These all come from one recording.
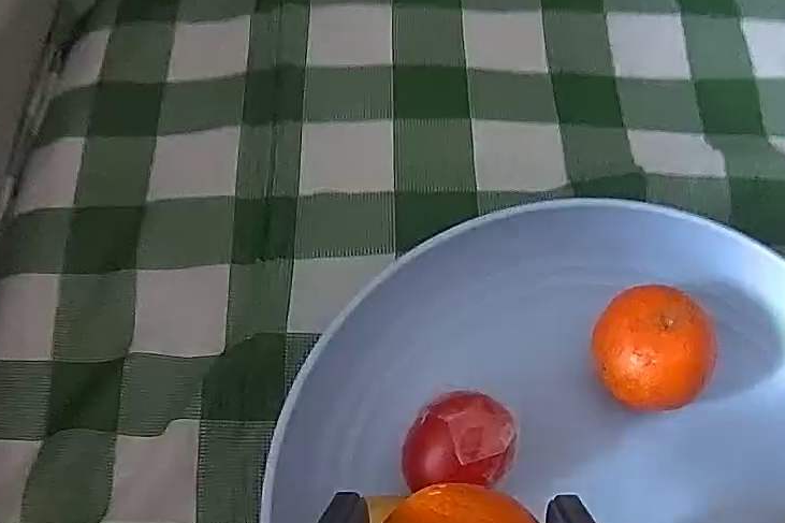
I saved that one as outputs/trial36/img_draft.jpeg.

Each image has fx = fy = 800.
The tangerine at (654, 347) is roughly 3.8 centimetres across.
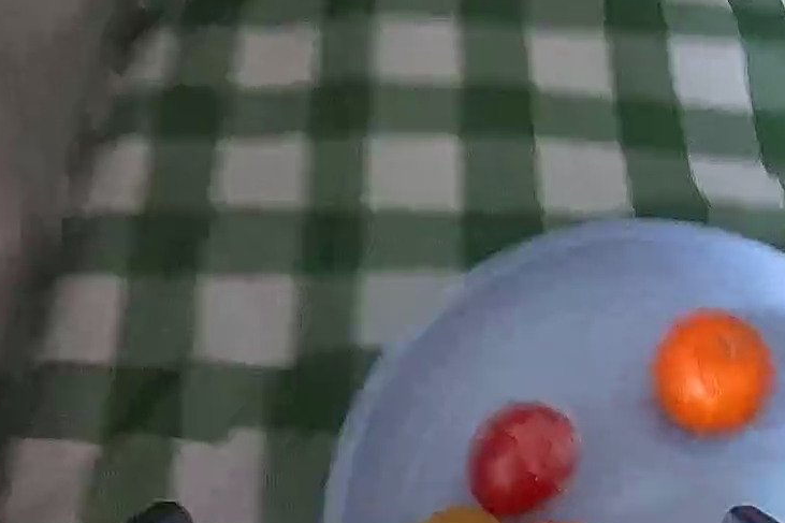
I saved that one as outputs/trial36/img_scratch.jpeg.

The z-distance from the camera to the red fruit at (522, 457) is 21.2 centimetres.
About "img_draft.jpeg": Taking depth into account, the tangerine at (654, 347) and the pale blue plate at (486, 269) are 5.5 centimetres apart.
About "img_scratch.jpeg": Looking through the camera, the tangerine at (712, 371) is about 22.6 centimetres away.
